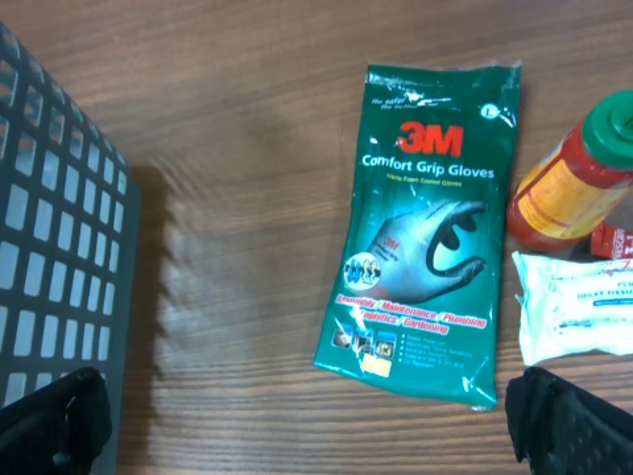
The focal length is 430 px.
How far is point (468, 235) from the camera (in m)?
0.349
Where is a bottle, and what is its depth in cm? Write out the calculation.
Location: (570, 191)
Edges: (572, 130), (630, 189)
Size in pixels = sqrt((630 - 572)^2 + (189 - 130)^2) = 83 px
True size ≈ 4.8 cm
Depth = focal length * true size / size in pixels = 430 * 4.8 / 83 = 24.9 cm
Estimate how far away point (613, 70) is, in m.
0.387
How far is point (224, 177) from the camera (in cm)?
42.7
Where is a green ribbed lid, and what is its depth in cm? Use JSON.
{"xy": [632, 126], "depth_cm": 21.0}
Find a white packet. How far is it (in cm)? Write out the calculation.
Location: (620, 308)
Edges: (613, 260), (620, 354)
Size in pixels = sqrt((620 - 613)^2 + (354 - 260)^2) = 94 px
True size ≈ 6.6 cm
Depth = focal length * true size / size in pixels = 430 * 6.6 / 94 = 30.2 cm
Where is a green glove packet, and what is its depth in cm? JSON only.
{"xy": [412, 309], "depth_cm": 33.7}
